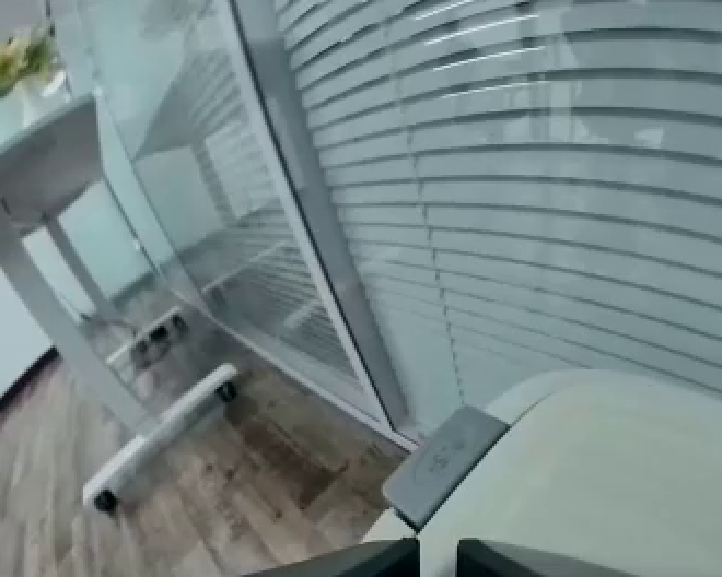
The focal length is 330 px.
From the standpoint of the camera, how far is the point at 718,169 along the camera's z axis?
0.109 metres

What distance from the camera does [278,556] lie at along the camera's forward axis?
455mm

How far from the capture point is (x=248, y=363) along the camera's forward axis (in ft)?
3.299

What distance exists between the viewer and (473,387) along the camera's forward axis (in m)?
0.380

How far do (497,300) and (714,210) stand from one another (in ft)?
0.616

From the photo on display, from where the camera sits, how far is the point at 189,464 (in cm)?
72.7

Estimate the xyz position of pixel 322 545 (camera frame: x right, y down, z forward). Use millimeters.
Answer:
(-86, 408, 447)

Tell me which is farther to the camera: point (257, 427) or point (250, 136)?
point (257, 427)

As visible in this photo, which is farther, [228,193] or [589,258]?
[228,193]

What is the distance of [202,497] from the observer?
625 mm

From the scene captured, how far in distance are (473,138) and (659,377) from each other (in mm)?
229

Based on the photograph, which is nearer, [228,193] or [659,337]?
[659,337]

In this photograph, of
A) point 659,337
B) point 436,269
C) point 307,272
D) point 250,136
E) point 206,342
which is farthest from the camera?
point 206,342

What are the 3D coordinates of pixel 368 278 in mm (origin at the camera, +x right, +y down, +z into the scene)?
(9, -13, 435)

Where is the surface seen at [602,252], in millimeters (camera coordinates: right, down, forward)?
(156, -32, 184)

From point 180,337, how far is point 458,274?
141.6 cm

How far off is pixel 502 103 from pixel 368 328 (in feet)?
1.166

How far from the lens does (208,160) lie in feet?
1.902

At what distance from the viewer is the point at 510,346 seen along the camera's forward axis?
11.68 inches

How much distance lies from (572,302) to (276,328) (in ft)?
2.255

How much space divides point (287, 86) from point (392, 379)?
1.407ft

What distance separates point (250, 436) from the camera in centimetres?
73.4

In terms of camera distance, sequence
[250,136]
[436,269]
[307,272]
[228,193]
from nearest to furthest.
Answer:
[436,269] → [250,136] → [307,272] → [228,193]
